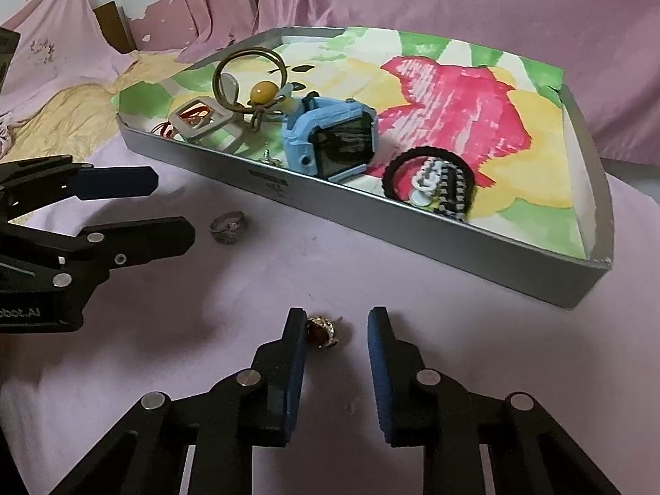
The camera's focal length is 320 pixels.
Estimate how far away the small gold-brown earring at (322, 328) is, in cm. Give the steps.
Actual span: about 1.3 cm
Edges: (322, 316), (322, 348)
Apparent span = 348 - 316 = 32 px
Distance from the camera = focal length * actual span / apparent span = 320 * 1.3 / 32 = 13.0 cm
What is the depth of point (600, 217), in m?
0.120
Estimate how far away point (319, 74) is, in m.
0.284
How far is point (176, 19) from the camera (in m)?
1.384
